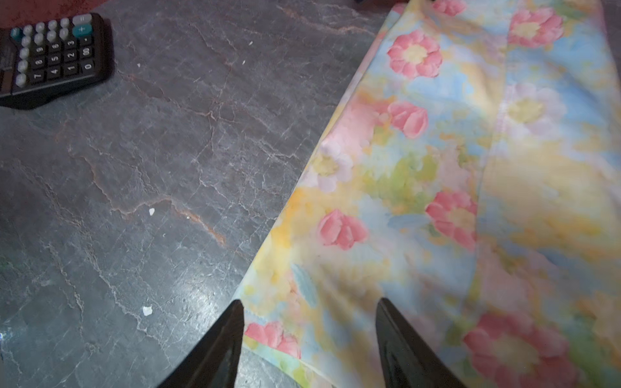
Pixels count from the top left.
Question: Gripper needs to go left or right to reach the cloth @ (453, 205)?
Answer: From what I can see, right.

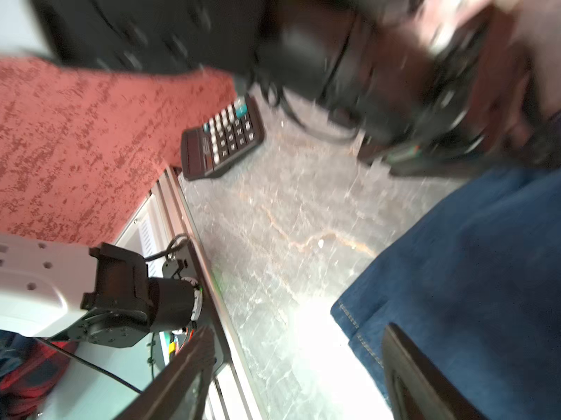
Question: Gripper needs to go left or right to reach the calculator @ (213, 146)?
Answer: From what I can see, left.

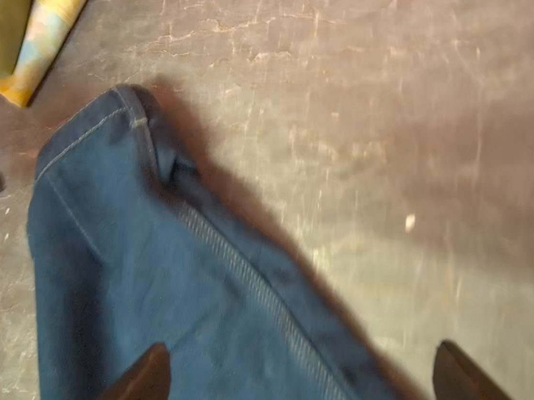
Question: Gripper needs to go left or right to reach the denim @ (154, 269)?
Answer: From what I can see, left.

